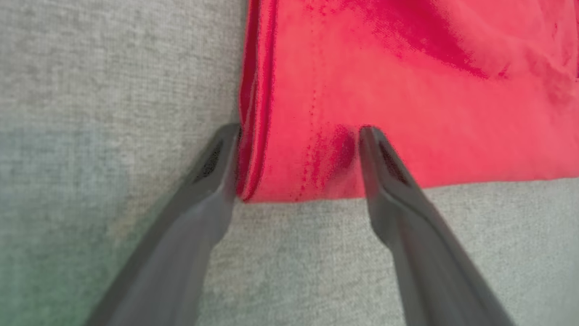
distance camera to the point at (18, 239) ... 7 centimetres
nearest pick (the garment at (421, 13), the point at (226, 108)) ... the point at (226, 108)
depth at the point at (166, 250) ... 7 centimetres
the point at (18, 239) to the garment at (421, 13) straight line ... 13 centimetres
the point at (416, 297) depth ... 7 centimetres
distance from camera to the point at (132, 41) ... 8 centimetres
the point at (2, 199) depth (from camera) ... 7 centimetres
